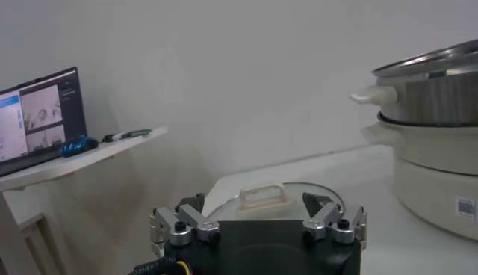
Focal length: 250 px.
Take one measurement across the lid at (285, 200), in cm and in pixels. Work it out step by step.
Actual size ≈ 25.9 cm
Edge pixels: (225, 202), (341, 200)
Size in pixels = sqrt((341 - 225)^2 + (202 - 200)^2) = 116 px
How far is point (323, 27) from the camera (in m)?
0.65
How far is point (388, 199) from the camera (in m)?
0.42
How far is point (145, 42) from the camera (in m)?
0.76
